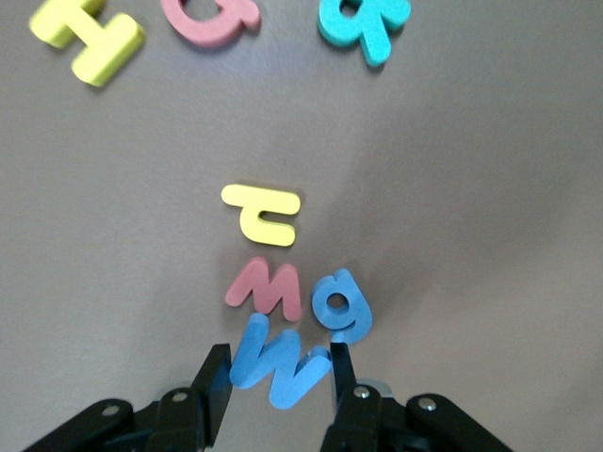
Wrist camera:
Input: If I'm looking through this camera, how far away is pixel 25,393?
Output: Around 17.7 cm.
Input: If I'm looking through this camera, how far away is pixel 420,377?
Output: Around 18.5 cm.
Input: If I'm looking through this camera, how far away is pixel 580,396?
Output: Around 19.2 cm.
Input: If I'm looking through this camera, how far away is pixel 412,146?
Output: Around 16.2 cm.
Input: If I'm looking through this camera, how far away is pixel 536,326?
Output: Around 18.2 cm.
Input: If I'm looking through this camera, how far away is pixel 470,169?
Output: Around 16.5 cm.
